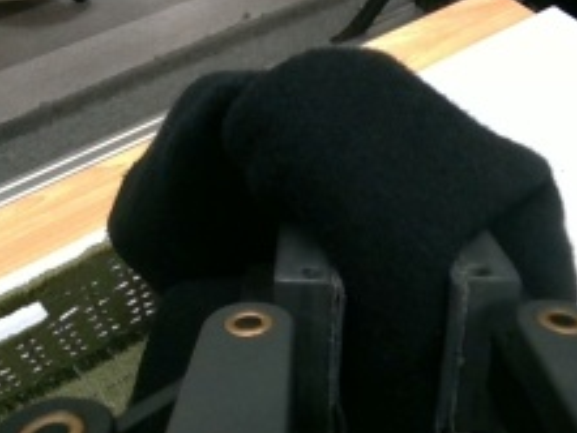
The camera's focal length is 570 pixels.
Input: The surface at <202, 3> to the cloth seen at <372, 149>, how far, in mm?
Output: 1863 mm.
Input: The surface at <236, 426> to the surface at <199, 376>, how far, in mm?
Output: 9 mm.
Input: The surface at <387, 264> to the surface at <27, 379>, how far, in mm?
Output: 418 mm.
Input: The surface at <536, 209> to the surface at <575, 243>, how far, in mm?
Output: 478 mm.
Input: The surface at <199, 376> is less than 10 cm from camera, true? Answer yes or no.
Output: Yes.
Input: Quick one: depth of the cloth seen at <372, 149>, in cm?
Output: 8.8 cm.
